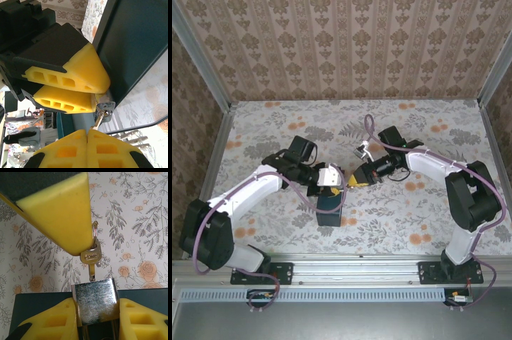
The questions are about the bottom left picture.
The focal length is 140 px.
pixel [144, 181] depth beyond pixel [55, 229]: 0.20 m
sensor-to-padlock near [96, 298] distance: 0.09 m
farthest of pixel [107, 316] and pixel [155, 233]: pixel [155, 233]
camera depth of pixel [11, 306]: 0.26 m
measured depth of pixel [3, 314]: 0.26 m
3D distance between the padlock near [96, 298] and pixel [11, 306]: 0.23 m
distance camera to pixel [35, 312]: 0.11 m
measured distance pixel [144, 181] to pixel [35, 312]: 0.30 m
